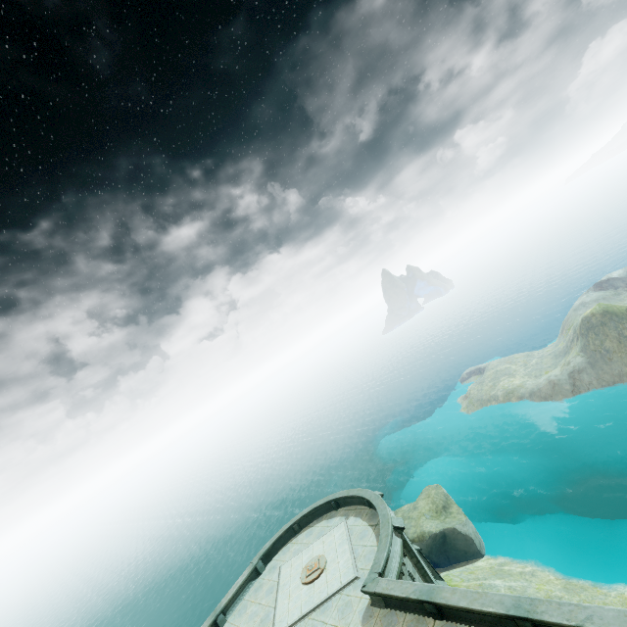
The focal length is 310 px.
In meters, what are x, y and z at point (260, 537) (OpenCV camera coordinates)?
(-12.20, 51.14, 71.62)

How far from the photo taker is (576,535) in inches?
979

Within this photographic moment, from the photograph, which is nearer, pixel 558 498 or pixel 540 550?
pixel 540 550

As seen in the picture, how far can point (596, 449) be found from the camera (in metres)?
32.5

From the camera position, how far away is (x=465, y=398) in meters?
51.9

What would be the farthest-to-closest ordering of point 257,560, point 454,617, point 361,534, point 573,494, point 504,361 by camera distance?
1. point 504,361
2. point 573,494
3. point 257,560
4. point 361,534
5. point 454,617

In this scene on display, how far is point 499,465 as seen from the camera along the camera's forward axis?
121ft

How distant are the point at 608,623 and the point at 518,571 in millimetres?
18166

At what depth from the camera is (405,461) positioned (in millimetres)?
54406

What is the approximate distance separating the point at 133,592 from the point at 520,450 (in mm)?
96437

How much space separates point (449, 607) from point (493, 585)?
1370 centimetres

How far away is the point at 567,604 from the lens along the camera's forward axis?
32.5ft

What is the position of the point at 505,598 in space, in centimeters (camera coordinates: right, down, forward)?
(682, 1013, 1116)

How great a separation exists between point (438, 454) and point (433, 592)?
127 ft

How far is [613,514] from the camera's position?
28.5 metres

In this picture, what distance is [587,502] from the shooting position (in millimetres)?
30500

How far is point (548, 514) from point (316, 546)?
22481 mm

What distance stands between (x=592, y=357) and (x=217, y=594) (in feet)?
225

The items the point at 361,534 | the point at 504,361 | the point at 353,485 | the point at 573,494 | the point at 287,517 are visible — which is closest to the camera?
the point at 361,534

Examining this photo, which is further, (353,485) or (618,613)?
(353,485)

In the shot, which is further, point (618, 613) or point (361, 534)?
point (361, 534)

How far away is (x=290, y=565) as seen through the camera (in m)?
21.7

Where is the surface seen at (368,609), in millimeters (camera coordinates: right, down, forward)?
(2662, 14254, 15078)
